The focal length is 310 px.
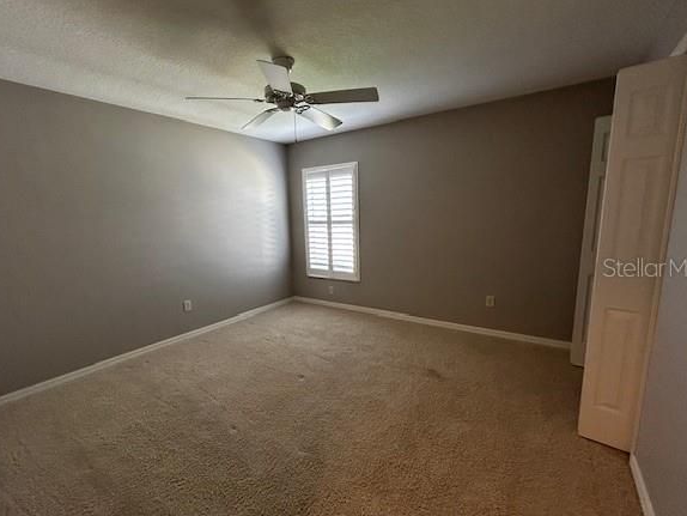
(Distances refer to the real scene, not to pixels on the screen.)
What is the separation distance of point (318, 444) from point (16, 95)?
3432 millimetres

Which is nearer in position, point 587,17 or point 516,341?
point 587,17

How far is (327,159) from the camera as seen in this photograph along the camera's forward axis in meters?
4.43

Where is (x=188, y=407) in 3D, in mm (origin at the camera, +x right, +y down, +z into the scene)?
(-1168, 1127, 2261)

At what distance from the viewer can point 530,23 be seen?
6.33 ft

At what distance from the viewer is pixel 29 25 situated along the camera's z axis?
5.64 feet

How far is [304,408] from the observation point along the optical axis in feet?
7.33

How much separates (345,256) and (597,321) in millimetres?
3040

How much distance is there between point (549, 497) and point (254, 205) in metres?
4.10

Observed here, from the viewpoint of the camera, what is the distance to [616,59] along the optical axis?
2462 millimetres

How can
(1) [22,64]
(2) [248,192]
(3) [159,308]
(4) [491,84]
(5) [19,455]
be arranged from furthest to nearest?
(2) [248,192] → (3) [159,308] → (4) [491,84] → (1) [22,64] → (5) [19,455]

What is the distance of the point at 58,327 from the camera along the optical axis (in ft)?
8.57

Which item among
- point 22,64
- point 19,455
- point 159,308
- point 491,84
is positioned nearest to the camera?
point 19,455

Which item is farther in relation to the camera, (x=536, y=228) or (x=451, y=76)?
(x=536, y=228)

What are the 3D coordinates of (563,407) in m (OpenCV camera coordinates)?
(1.54, 1.05, 2.21)

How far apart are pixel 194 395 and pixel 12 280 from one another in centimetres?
171

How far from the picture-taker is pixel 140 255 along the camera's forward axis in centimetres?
318

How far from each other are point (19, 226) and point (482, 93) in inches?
164

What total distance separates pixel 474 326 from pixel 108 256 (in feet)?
12.9

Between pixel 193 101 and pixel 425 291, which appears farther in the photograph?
pixel 425 291

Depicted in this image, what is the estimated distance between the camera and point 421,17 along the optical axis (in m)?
1.81

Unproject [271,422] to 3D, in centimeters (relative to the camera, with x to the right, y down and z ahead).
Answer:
(-50, 113, 209)

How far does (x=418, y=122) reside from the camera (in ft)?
12.2
